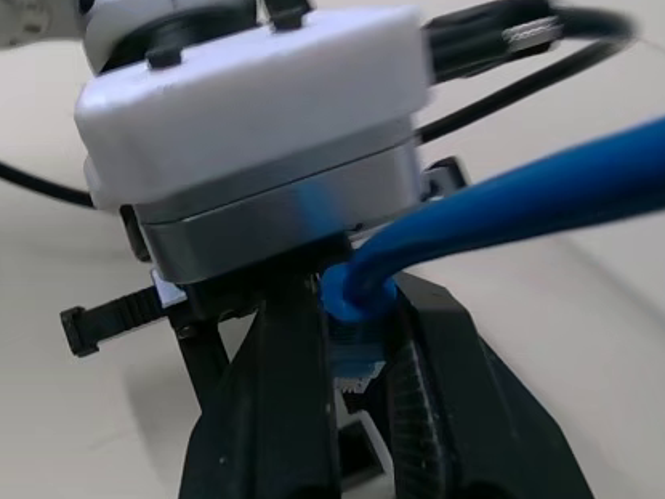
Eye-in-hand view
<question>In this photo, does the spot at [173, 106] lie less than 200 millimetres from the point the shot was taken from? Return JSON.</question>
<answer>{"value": true}</answer>
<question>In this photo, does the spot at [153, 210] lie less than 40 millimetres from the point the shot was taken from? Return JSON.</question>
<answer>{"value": false}</answer>
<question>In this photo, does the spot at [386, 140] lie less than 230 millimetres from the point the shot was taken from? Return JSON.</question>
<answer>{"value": true}</answer>
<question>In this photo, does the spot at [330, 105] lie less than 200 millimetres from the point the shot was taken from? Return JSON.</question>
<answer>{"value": true}</answer>
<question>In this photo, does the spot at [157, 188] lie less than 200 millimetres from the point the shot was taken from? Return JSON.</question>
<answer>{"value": true}</answer>
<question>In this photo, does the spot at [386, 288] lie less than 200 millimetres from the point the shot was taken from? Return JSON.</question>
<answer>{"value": true}</answer>
